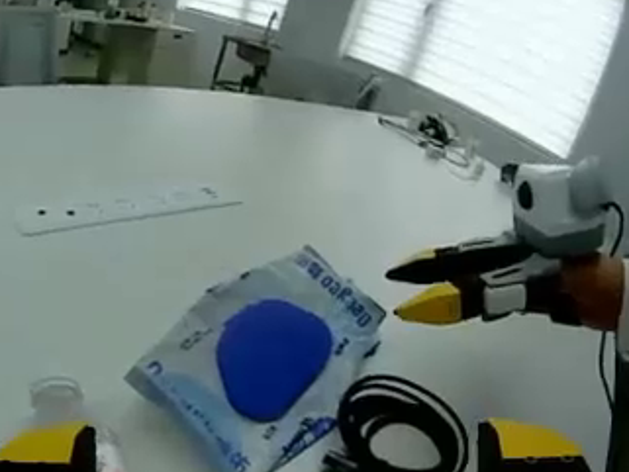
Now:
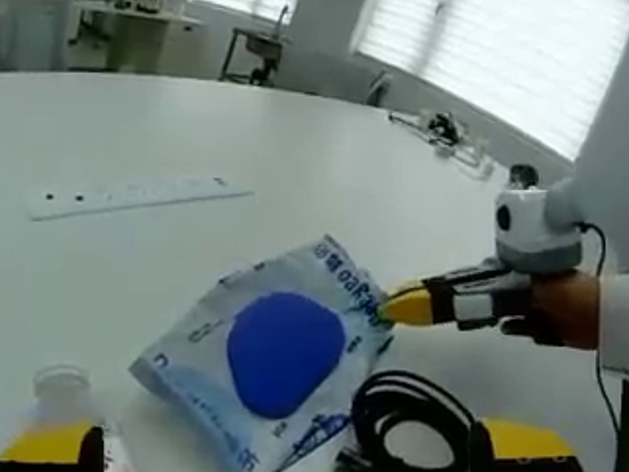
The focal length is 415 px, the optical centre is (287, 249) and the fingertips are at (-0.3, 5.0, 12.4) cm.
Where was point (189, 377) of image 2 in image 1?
[182, 383]
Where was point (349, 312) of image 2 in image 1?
[336, 315]
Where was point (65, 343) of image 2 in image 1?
[59, 353]
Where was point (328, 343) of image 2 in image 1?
[315, 348]
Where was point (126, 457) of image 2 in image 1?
[118, 462]
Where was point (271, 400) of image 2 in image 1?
[260, 404]
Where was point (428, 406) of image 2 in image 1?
[414, 408]
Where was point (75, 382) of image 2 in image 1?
[69, 393]
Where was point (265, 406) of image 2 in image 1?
[255, 410]
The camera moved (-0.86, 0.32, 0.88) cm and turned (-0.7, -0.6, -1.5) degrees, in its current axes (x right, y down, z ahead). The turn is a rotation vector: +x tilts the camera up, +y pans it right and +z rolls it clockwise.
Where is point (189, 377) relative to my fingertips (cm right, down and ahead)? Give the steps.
Same point in image 1: (182, 383)
Lens distortion: small
Without the rotation = (182, 383) rotated by (0.7, 0.6, 1.5) degrees = (184, 374)
Disparity in x = 184 − 189 = -5 px, too small to triangulate
Estimated depth ≈ 23.6 cm
Right of the camera ≈ -5.9 cm
Down from the camera ≈ 7.7 cm
From the fingertips = (right, down, depth) − fingertips = (-5.9, 7.7, 23.6) − (-0.3, 5.0, 12.4) = (-5.6, 2.7, 11.2) cm
Between the fingers? no
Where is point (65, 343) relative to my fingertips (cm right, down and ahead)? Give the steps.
Same point in image 1: (59, 353)
Lens distortion: too large to triangulate
Estimated depth ≈ 25.5 cm
Right of the camera ≈ -15.5 cm
Down from the camera ≈ 6.6 cm
From the fingertips = (right, down, depth) − fingertips = (-15.5, 6.6, 25.5) − (-0.3, 5.0, 12.4) = (-15.2, 1.6, 13.1) cm
Between the fingers? no
